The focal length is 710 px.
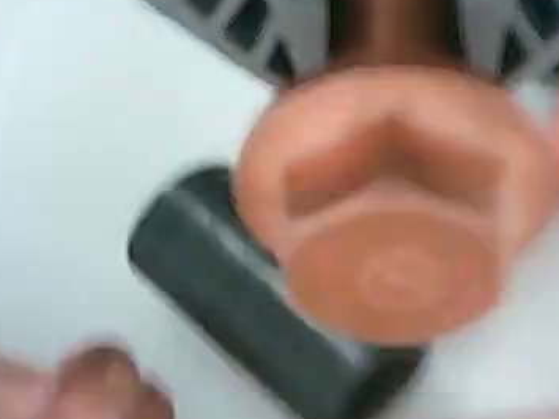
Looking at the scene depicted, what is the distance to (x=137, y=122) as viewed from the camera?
0.577ft

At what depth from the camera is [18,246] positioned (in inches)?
7.02

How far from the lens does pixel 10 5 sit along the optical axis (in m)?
0.163

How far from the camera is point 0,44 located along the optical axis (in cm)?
16.5

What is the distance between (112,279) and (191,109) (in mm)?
50

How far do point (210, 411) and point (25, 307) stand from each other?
0.199 feet

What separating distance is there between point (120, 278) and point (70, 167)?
1.28 inches

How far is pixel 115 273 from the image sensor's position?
18.6 centimetres

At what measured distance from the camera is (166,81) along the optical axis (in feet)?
0.574

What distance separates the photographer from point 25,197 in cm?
17.5

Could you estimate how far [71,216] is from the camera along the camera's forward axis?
0.587ft

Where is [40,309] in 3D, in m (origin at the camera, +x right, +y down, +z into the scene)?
(-0.064, 0.027, 0.184)

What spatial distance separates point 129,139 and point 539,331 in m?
0.131

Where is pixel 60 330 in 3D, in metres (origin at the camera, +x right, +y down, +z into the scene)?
(-0.059, 0.033, 0.187)
